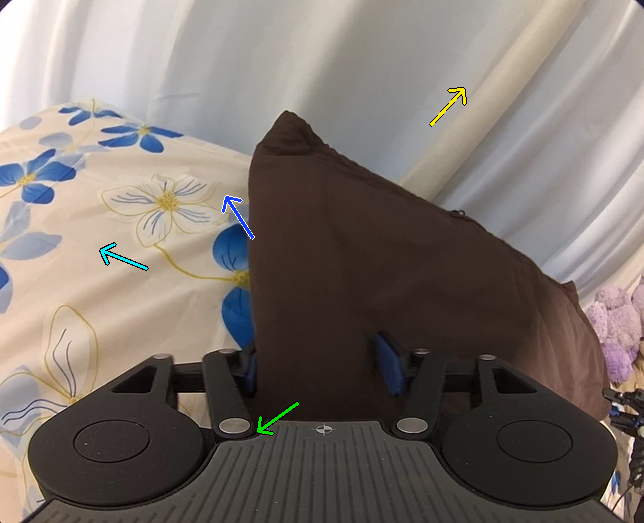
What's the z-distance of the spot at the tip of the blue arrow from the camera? 25.3 cm
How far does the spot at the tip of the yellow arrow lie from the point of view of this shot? 33.7 cm
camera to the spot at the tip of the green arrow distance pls 6.0 cm
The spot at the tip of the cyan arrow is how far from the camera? 15.8 cm
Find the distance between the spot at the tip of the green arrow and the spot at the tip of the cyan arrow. 17.1 cm
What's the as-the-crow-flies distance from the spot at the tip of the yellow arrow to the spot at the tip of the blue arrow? 35.1 cm
